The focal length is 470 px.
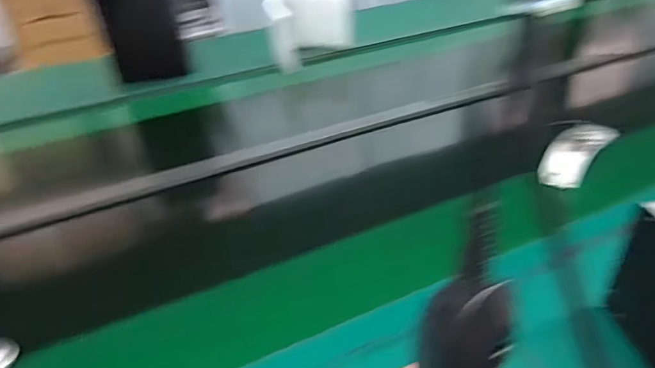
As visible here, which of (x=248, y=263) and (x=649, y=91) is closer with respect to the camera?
(x=248, y=263)

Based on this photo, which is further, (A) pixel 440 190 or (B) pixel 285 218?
(B) pixel 285 218

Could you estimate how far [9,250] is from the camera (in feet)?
4.33

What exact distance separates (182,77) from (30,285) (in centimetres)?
74.2

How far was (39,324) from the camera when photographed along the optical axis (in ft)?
4.51

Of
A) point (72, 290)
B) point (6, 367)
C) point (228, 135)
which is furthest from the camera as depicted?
point (228, 135)

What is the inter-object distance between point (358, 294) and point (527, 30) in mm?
1417

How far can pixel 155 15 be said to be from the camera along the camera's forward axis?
1148 mm

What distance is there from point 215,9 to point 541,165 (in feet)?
4.00

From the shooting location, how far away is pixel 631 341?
0.45 metres

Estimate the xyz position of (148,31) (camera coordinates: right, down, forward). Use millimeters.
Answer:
(-436, -372, 1160)

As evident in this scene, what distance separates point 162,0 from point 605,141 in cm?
100.1

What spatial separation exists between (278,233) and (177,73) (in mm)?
498

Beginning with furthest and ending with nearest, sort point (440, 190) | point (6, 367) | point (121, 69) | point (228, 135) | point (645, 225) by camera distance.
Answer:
1. point (228, 135)
2. point (121, 69)
3. point (440, 190)
4. point (6, 367)
5. point (645, 225)

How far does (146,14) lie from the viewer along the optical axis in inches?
44.76

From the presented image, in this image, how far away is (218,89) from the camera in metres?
1.32

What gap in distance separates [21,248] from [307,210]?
32.47 inches

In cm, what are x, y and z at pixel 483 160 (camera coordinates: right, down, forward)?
(33.3, -5.0, 98.5)

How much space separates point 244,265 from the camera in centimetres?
122.6

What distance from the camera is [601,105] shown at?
170.1 centimetres

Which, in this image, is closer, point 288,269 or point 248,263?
point 288,269

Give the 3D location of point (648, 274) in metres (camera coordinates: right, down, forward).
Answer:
(0.291, 0.082, 0.414)

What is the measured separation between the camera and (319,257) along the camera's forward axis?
1.921 feet
